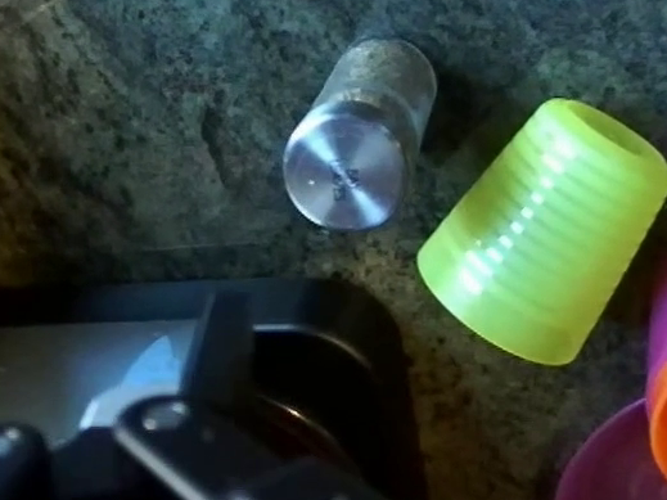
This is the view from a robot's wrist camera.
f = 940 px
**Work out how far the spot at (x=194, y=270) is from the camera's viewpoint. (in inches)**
About 18.7 inches from the camera.

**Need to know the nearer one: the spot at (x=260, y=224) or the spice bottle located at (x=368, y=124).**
The spice bottle located at (x=368, y=124) is the nearer one.

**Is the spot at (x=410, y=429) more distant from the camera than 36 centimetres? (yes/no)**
Yes

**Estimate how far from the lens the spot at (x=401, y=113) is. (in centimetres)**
Approximately 33.2 centimetres.

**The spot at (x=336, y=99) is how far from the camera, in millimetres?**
329 millimetres.

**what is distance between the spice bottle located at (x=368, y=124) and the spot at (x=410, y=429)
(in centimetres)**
Best guess: 21.0 centimetres.

